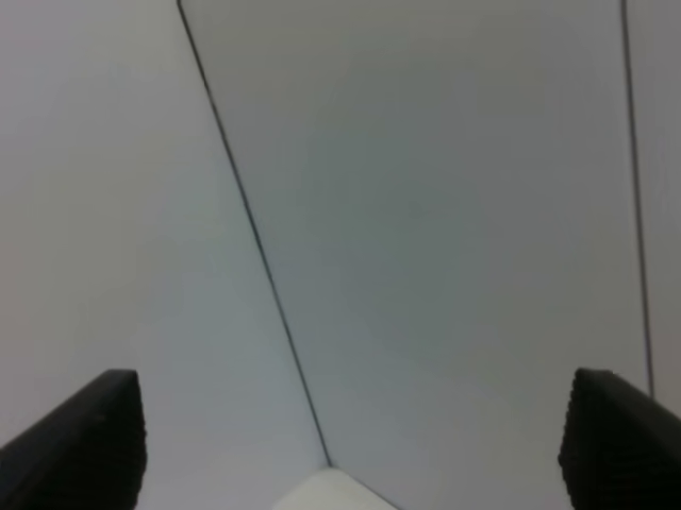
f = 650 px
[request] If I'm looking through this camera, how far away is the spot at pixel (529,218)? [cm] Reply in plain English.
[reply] 36.9 cm or so.
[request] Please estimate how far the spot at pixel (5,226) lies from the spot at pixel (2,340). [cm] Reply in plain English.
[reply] Close to 8.9 cm.
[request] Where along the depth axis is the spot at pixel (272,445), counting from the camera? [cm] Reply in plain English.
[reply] Roughly 70.2 cm from the viewpoint.
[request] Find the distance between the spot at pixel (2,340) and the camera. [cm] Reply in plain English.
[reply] 51.1 cm, roughly.
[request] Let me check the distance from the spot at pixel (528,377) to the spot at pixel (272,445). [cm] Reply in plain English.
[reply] I'd say 36.2 cm.
